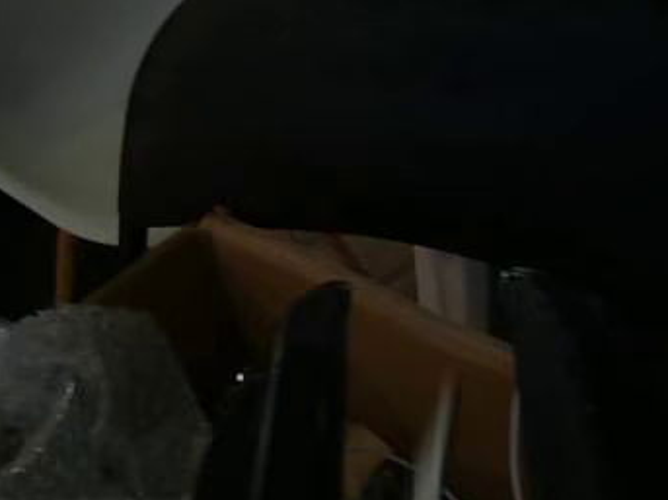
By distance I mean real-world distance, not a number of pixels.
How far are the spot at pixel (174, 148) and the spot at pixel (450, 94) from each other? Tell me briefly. My estimate is 183 millimetres.
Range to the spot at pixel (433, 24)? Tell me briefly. 418 millimetres, roughly.
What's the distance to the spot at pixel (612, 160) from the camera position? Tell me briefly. I'd estimate 393 millimetres.
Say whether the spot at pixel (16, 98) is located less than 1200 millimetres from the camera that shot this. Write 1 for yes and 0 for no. 1
